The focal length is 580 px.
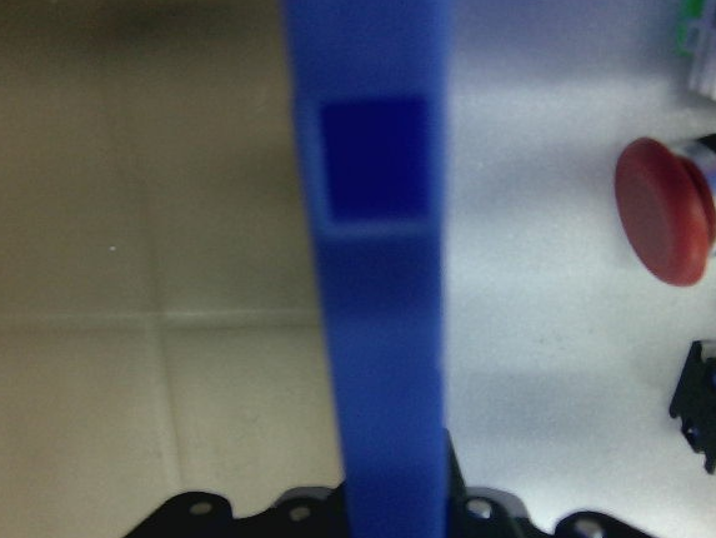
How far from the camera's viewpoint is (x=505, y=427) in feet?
1.16

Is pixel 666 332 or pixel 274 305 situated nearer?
pixel 274 305

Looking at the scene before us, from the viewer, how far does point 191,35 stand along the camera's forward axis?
0.23 m

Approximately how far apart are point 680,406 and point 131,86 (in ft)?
1.10

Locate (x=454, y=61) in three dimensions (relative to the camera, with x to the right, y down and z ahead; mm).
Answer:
(42, -90, 253)

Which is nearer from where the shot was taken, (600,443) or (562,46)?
(562,46)

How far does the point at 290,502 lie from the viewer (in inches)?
4.55

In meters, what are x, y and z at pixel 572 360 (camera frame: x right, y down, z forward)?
(0.124, 0.053, 0.335)

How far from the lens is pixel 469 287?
304mm

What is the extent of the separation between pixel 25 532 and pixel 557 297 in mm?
351

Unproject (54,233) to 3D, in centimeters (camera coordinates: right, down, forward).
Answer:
(-14.1, -1.7, 26.7)

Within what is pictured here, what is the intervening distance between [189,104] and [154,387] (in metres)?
0.16

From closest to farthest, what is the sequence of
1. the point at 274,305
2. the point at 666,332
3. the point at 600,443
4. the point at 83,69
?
the point at 83,69
the point at 274,305
the point at 666,332
the point at 600,443

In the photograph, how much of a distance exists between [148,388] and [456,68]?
228 mm

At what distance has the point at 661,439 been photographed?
0.37 meters

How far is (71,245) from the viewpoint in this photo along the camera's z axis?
0.27m

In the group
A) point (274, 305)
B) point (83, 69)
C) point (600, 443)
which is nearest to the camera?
point (83, 69)

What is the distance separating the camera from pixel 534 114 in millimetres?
267

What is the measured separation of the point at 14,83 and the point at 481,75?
196 mm

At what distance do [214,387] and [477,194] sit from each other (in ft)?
0.57

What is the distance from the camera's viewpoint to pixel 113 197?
0.26 m

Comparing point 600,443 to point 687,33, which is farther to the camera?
point 600,443

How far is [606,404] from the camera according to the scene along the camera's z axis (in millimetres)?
353
